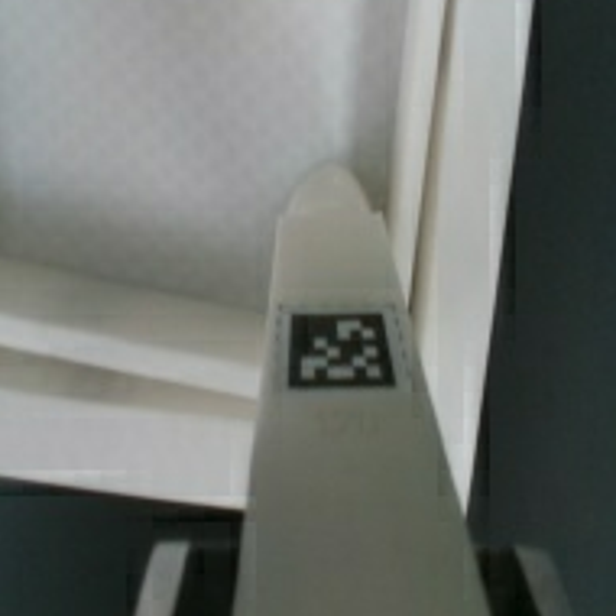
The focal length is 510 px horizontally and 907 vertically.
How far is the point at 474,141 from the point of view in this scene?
151mm

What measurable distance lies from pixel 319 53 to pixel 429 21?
0.137ft

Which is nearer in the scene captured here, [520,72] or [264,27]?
[520,72]

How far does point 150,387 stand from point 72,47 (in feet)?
0.233

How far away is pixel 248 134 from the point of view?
0.596 feet

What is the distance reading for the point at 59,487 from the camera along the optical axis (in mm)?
220

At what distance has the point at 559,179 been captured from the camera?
181 mm

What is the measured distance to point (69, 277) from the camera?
0.641 feet

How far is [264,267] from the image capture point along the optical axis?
7.56 inches

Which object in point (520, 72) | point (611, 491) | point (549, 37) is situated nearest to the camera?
point (520, 72)

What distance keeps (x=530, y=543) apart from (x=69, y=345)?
186 mm

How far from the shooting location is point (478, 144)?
15.1cm

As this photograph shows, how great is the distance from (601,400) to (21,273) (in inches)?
8.79

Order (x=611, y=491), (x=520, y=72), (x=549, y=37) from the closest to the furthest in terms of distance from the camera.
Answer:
(x=520, y=72) → (x=549, y=37) → (x=611, y=491)

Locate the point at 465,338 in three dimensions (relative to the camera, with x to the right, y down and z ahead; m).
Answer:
(0.051, 0.006, 0.164)

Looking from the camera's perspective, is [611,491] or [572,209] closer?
[572,209]

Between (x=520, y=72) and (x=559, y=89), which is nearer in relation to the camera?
(x=520, y=72)

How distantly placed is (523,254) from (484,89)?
0.179 ft

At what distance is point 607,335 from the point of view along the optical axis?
193 millimetres

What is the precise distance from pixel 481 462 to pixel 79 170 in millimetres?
167

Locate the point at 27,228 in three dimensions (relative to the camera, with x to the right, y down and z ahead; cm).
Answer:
(-10.4, -1.7, 19.3)

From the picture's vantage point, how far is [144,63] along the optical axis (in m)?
0.178

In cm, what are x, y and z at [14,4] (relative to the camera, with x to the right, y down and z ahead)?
(-9.9, -5.8, 17.5)
